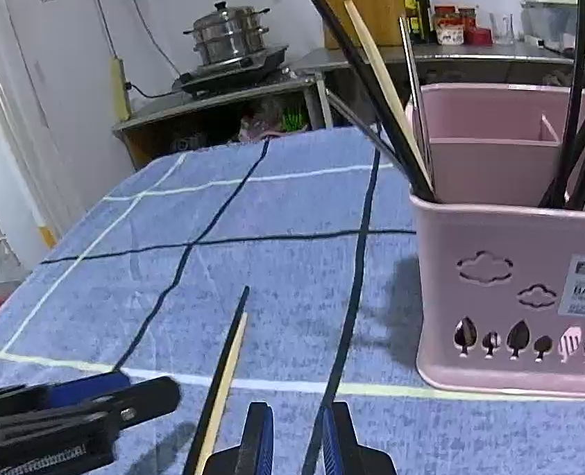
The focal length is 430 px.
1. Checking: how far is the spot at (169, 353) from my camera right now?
Close to 28.6 cm.
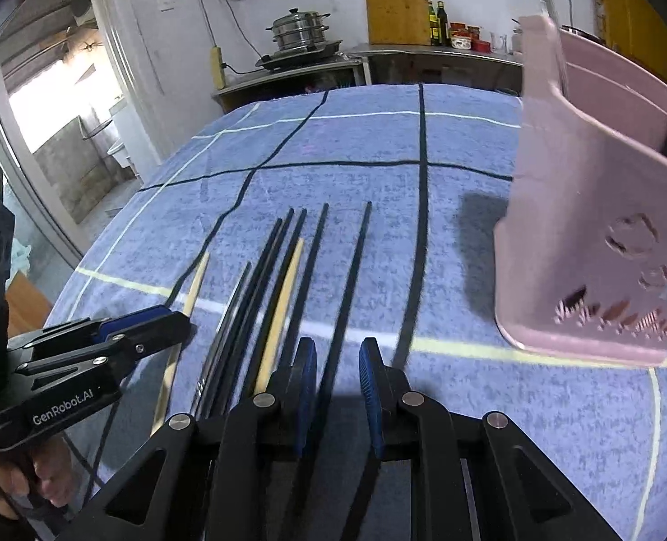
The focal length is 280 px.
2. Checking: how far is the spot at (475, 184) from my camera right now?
Close to 19.2 cm.
